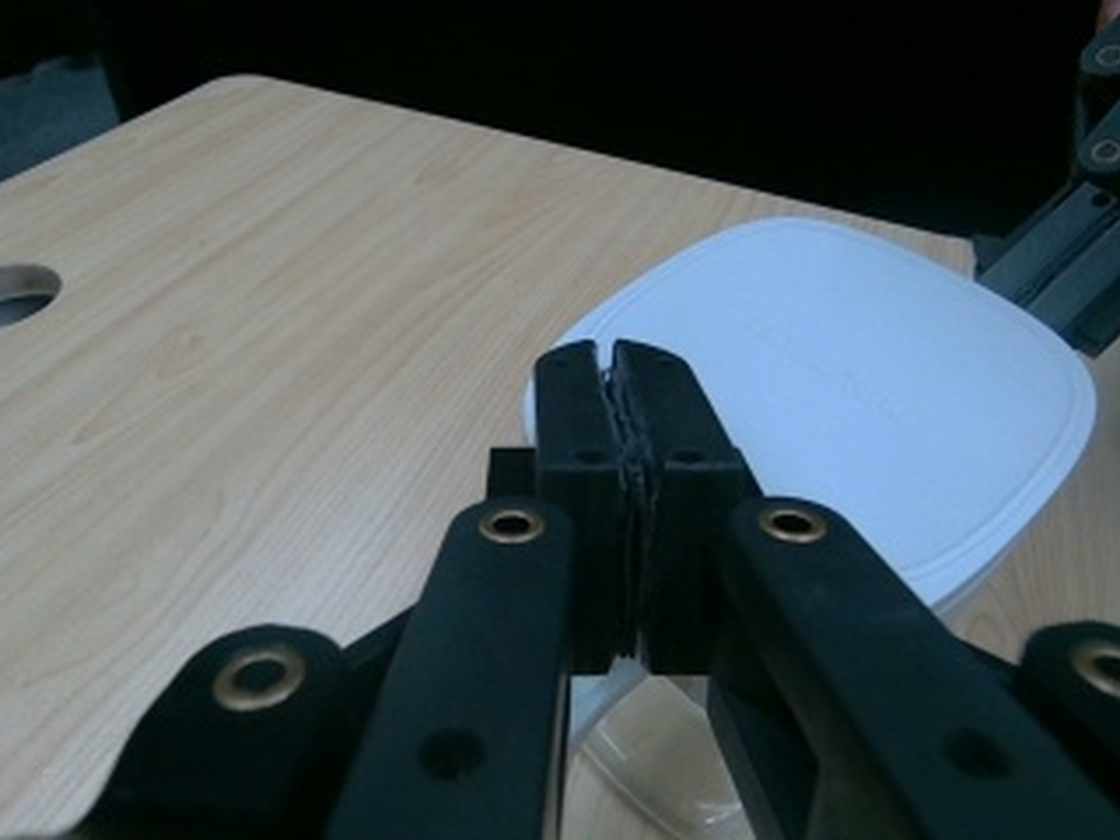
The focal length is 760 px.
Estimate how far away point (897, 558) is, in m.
0.10
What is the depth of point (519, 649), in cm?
6.0
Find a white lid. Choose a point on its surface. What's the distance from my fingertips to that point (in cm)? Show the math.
Where the fingertips would meet: at (617, 433), depth: about 11.2 cm
White lid: at (901, 397), depth: about 11.6 cm
Forward = object depth - fingertip depth = 11.6 - 11.2 = 0.4 cm
Right of the fingertips: about 4.4 cm
Down from the fingertips: about -0.6 cm
Distance = sqrt(forward^2 + right^2 + down^2) = sqrt(0.4^2 + 4.4^2 + (-0.6)^2) = 4.5 cm
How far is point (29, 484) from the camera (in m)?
0.25
